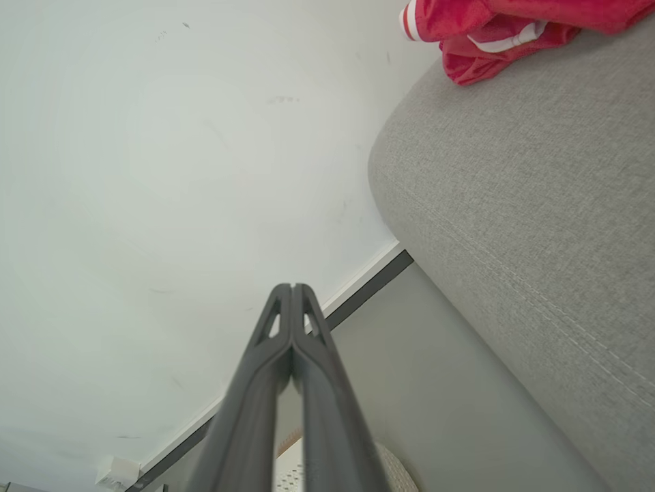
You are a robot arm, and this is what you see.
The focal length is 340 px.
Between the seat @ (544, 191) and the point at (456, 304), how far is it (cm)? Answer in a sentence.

A straight line from the point at (456, 304) to the seat @ (544, 191) would be 13.5 cm long.

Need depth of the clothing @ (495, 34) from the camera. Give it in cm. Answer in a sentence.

The camera is separated from the clothing @ (495, 34) by 27.4 cm.

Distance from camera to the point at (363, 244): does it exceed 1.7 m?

No.

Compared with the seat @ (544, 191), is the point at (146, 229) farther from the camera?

Yes.

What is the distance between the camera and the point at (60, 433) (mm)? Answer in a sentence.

The point at (60, 433) sits 766 mm from the camera.

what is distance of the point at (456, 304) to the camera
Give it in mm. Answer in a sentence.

Along the camera's viewing axis, the point at (456, 304) is 318 mm out.

